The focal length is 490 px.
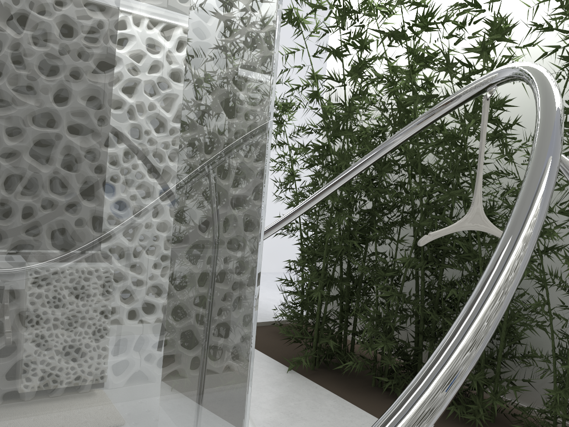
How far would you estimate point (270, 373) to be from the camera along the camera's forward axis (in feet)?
13.5

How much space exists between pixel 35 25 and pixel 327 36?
9863 mm

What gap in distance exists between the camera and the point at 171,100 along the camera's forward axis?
4.79 ft

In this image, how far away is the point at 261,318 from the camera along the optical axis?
604 cm

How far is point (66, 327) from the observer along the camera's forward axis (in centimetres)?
134

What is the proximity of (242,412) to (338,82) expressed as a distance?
2.97 metres

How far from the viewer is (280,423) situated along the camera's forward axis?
320cm

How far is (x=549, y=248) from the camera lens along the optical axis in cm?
329

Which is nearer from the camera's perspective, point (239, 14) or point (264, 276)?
point (239, 14)

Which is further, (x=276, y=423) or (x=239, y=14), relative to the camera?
(x=276, y=423)

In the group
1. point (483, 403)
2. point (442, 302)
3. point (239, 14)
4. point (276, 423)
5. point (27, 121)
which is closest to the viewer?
point (27, 121)

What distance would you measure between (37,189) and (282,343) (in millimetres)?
4209

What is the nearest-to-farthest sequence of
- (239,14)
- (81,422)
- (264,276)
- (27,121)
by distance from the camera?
(27,121)
(81,422)
(239,14)
(264,276)

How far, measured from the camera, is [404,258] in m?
3.79

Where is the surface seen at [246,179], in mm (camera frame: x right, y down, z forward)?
(-124, -111, 1623)

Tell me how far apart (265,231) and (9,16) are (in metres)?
1.90

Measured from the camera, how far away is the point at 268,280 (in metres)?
8.96

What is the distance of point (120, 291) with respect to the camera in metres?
1.41

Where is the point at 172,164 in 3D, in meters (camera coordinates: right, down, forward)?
(-0.34, -0.15, 1.48)

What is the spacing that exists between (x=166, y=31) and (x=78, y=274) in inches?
29.1

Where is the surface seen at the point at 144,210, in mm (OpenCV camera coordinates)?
(-408, -9, 1437)

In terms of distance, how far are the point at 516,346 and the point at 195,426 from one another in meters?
2.85

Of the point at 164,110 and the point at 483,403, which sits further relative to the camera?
the point at 483,403
